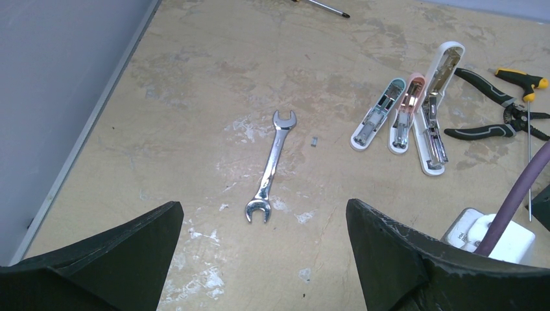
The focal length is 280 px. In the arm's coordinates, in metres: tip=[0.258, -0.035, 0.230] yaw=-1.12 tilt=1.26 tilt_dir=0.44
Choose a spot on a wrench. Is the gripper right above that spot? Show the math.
Wrench: at (258, 203)
Going straight down, the gripper lands at: (265, 250)
Gap right in the image ~ -0.011 m
Gap up in the image ~ 0.058 m
Image right, in the arm's axes = (cos(yaw), sin(yaw)) = (cos(-1.12), sin(-1.12)) = (0.436, -0.900)
Image up, in the arm's axes = (-sin(yaw), cos(yaw)) = (0.900, 0.436)
Move = gap right * image right + gap up * image up = -0.011 * (0.436, -0.900) + 0.058 * (0.900, 0.436) = (0.047, 0.035) m
Target = tip + move = (0.258, -0.035) + (0.047, 0.035) = (0.305, 0.000) m
Length of the move = sqrt(0.047**2 + 0.035**2) = 0.059 m
Lined up (within 0.02 m)? 0.059 >= 0.02, so no
